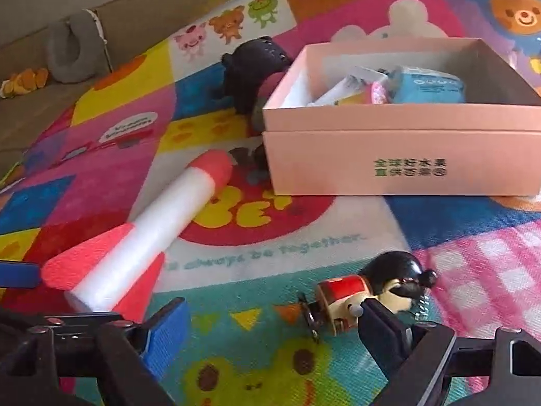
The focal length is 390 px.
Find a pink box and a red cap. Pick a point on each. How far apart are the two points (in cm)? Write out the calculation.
Pink box: at (488, 145), depth ≈ 21.9 cm
Red cap: at (215, 161), depth ≈ 29.1 cm
Difference in the image plane ≈ 18.3 cm
Depth difference = 29.1 − 21.9 = 7.2 cm
Distance = √(difference in the image plane² + depth difference²) = √(18.3² + 7.2²) = 19.7 cm
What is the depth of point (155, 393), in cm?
6.3
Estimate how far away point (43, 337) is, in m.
0.08
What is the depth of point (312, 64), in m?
0.40
